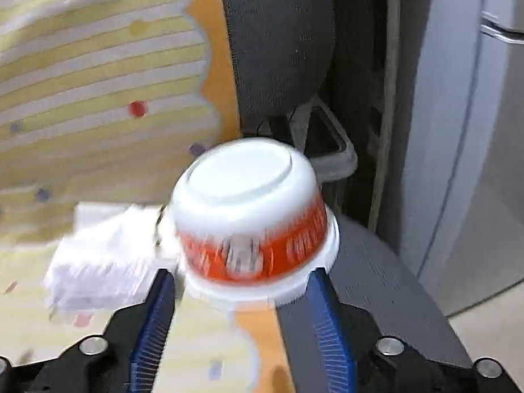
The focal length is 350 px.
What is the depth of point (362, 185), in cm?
61.4
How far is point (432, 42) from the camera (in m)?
0.401
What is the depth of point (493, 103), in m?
0.317
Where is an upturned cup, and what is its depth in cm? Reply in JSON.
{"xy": [254, 220], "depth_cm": 22.7}
